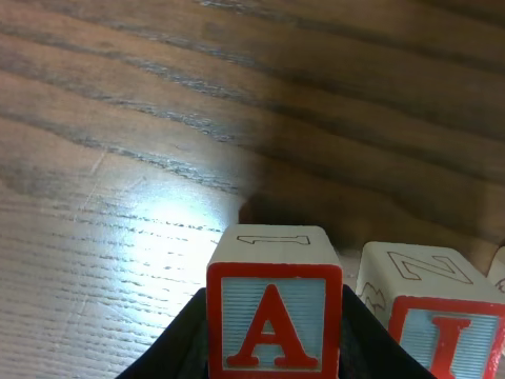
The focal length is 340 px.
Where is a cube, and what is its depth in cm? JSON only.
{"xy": [275, 268], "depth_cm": 7.4}
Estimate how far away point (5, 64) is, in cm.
10.1
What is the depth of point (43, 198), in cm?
11.1
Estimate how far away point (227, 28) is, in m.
0.096
